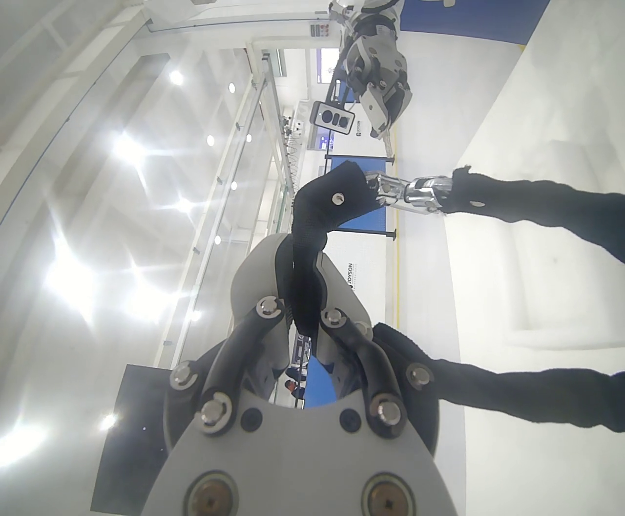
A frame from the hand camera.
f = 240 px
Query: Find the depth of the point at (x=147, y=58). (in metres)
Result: approx. 4.14 meters
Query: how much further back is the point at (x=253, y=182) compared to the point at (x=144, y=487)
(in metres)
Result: approx. 4.08 meters
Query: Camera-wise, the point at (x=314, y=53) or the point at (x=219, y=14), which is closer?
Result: the point at (x=219, y=14)
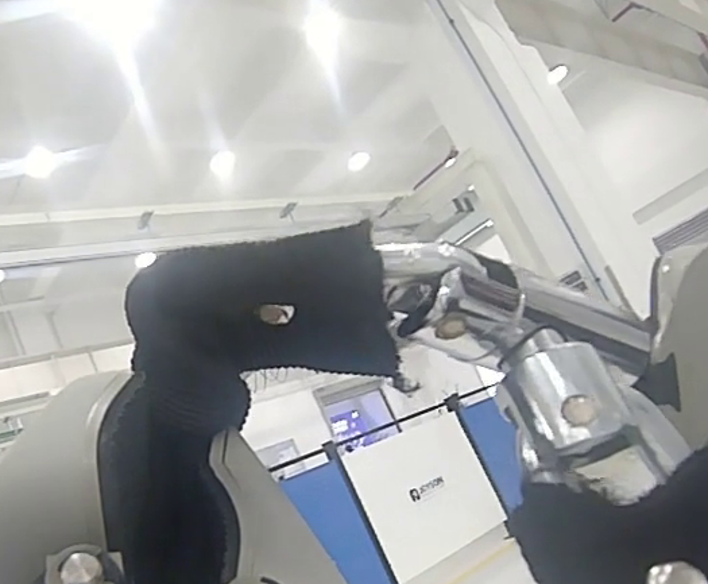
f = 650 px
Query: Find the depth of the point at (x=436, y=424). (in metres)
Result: approx. 4.94 meters
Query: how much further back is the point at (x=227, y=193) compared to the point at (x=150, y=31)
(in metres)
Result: approx. 1.37 meters
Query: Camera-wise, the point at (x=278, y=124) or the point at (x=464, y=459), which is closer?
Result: the point at (x=464, y=459)
